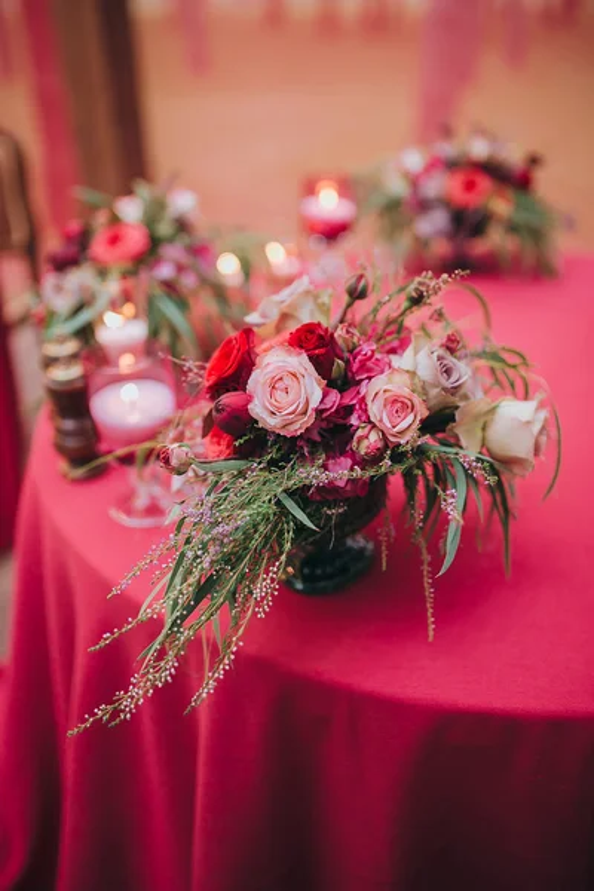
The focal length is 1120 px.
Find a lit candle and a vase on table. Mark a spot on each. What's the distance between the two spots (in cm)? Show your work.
Lit candle: at (131, 410), depth ≈ 112.8 cm
Vase on table: at (336, 542), depth ≈ 99.6 cm
Gap in the image plane ≈ 23.6 cm
Depth gap = 112.8 − 99.6 = 13.2 cm
Total distance = √(gap in the image plane² + depth gap²) = √(23.6² + 13.2²) = 27.0 cm
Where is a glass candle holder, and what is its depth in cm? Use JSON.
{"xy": [135, 432], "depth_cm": 112.8}
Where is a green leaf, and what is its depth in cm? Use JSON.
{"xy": [455, 523], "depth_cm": 91.8}
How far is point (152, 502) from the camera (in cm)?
115.9
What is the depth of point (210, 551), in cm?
87.0
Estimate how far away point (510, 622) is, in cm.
98.4
